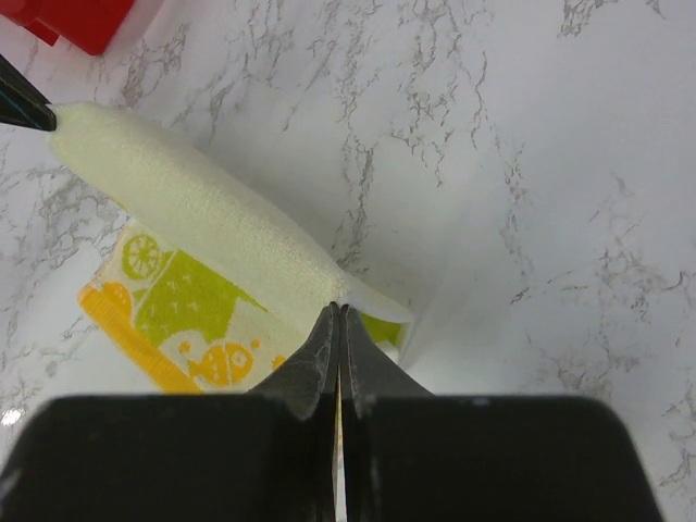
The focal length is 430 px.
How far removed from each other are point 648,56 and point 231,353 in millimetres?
320

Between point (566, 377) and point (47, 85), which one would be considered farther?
point (47, 85)

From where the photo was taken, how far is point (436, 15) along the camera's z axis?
0.300 m

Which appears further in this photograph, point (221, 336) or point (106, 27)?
point (106, 27)

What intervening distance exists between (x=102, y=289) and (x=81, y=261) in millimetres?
61

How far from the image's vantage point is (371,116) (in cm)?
30.0

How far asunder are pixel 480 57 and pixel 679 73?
0.371 ft

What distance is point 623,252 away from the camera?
9.12 inches

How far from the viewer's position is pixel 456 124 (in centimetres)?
27.8

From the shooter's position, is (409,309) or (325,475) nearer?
(325,475)

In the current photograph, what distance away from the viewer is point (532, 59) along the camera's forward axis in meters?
0.271

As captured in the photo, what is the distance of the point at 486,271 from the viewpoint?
253 mm

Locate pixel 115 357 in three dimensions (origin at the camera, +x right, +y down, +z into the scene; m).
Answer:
(-0.180, 0.074, 0.330)

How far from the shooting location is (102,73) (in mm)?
405

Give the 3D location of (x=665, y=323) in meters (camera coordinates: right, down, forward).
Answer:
(0.166, 0.032, 0.219)

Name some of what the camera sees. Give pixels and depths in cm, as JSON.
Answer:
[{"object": "cream underside", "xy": [207, 212], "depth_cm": 19.8}]

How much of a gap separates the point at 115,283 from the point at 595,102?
352mm

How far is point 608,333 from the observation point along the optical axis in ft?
0.742
